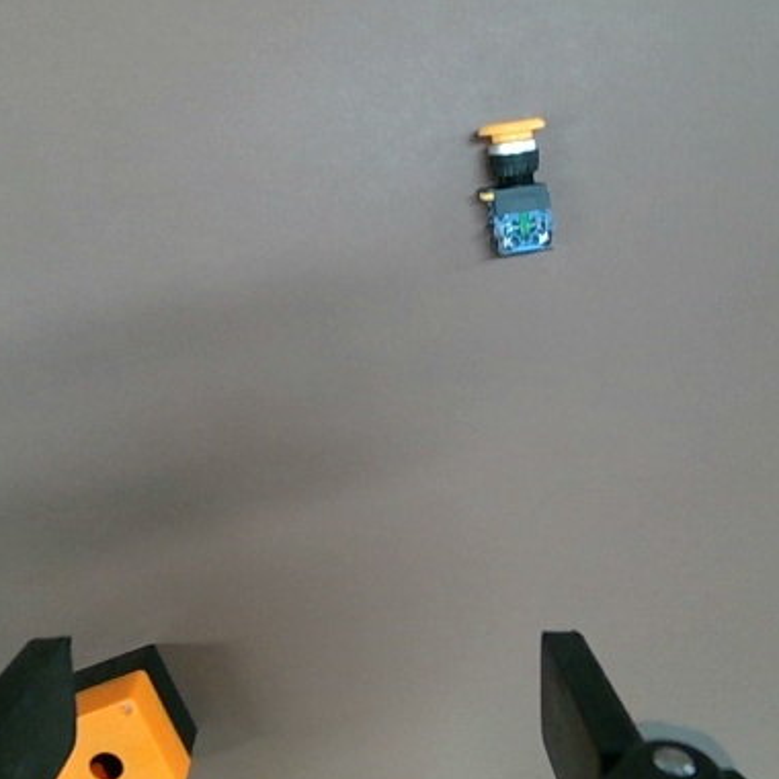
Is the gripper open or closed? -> It is open
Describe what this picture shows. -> A push-button switch with an orange-yellow cap and a blue, see-through end lies on a plain grey surface, with black gripper fingers and part of an orange and black object at the bottom edge.
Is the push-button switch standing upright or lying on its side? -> Lying on its side
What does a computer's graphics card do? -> It processes and produces the images shown on the screen.
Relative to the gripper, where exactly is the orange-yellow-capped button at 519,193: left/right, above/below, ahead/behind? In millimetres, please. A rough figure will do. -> 107 to the right, 121 up, 312 forward
